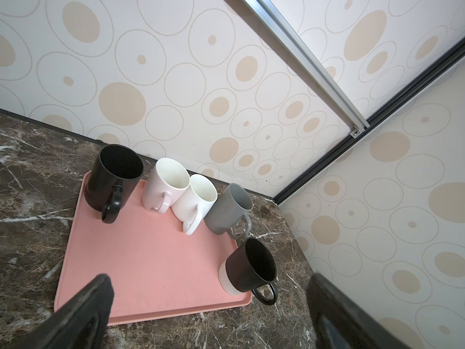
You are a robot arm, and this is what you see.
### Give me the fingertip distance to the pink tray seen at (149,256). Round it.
12 inches

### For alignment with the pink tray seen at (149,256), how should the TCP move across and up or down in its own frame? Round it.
left by 4 inches; down by 8 inches

